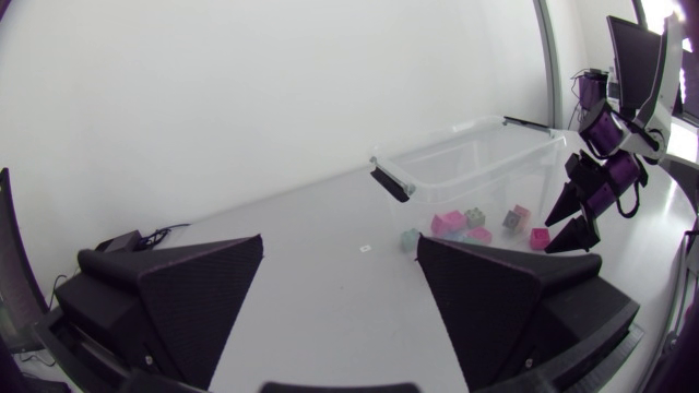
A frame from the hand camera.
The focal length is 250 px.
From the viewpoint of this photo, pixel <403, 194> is 25.8 cm away.
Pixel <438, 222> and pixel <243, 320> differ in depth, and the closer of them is pixel <438, 222>.
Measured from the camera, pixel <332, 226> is 53.2 cm away.
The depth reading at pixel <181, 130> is 62.6 cm.
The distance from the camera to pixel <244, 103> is 65.6 cm.
